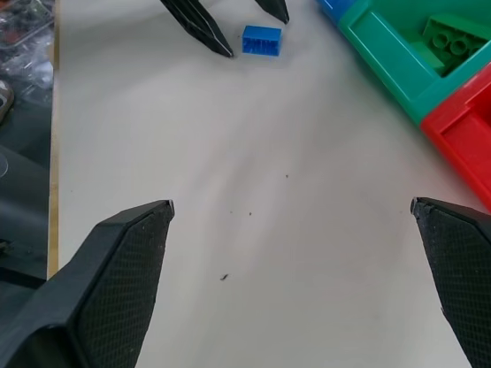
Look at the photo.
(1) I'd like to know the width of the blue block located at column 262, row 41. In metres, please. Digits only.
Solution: 0.022
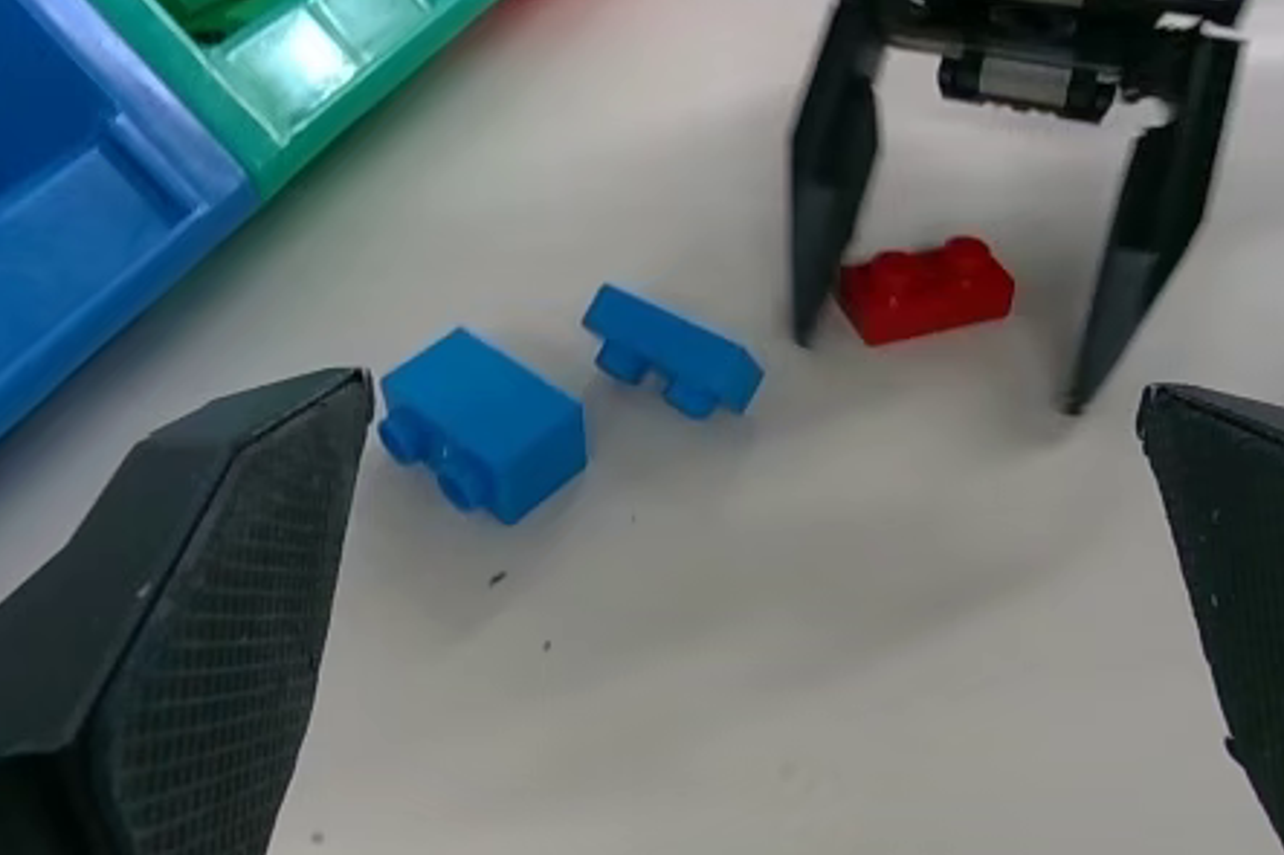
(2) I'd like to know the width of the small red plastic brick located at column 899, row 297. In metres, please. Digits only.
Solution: 0.015
